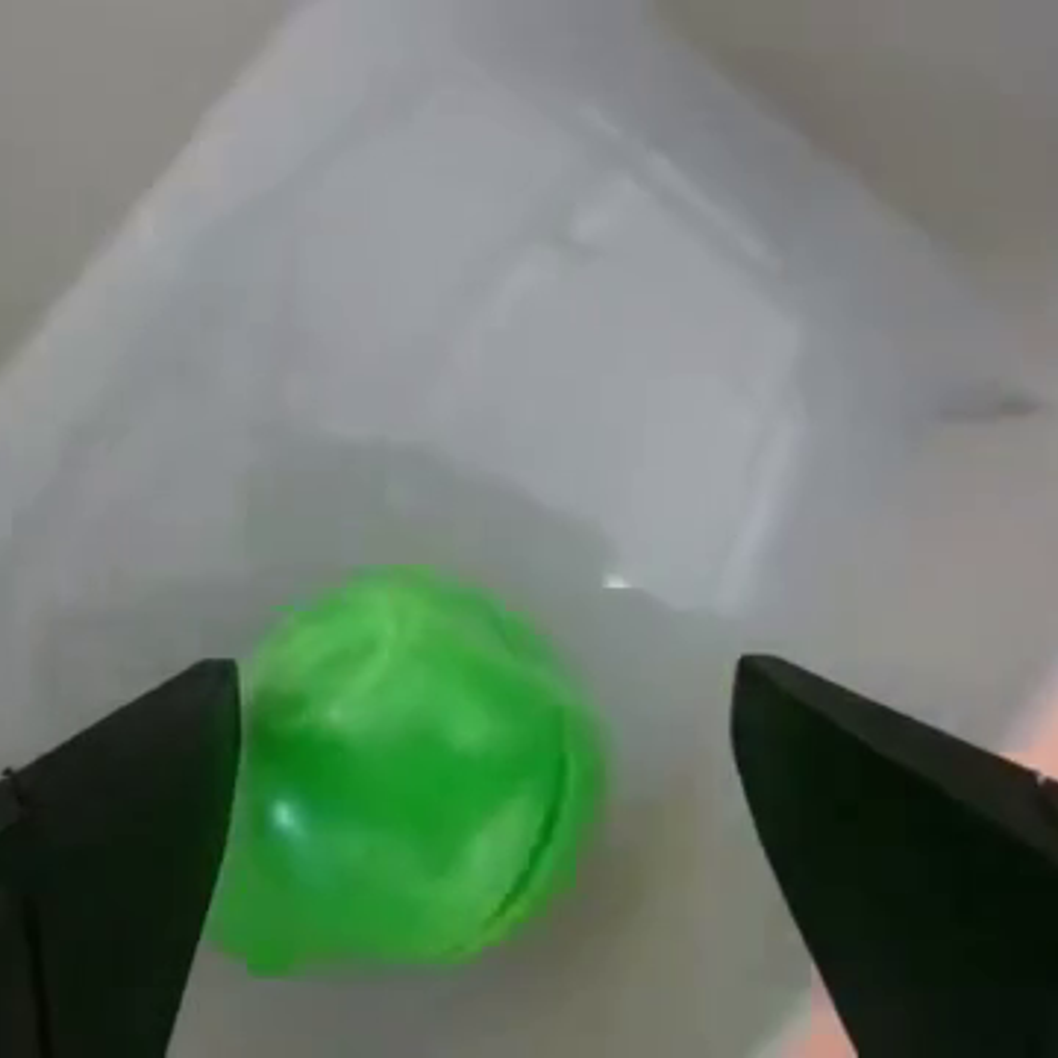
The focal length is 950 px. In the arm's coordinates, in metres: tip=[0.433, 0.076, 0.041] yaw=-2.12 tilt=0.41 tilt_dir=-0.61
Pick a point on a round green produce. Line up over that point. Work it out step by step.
Round green produce: pixel (404, 771)
Going straight down, the gripper lands at: (479, 688)
Offset right in the picture ~ -0.009 m
Offset up in the picture ~ -0.010 m
Picture right, in the arm's axes = (cos(yaw), sin(yaw)) = (cos(-2.12), sin(-2.12)) = (-0.522, -0.853)
Picture up, in the arm's axes = (-sin(yaw), cos(yaw)) = (0.853, -0.522)
Move = offset right * picture right + offset up * picture up = -0.009 * (-0.522, -0.853) + (-0.010) * (0.853, -0.522) = (-0.004, 0.013) m
New position = tip + move = (0.433, 0.076) + (-0.004, 0.013) = (0.429, 0.089) m
Length of the move = sqrt((-0.004)**2 + 0.013**2) = 0.014 m
Lined up before moving (within 0.02 m)? 0.014 < 0.02, so yes
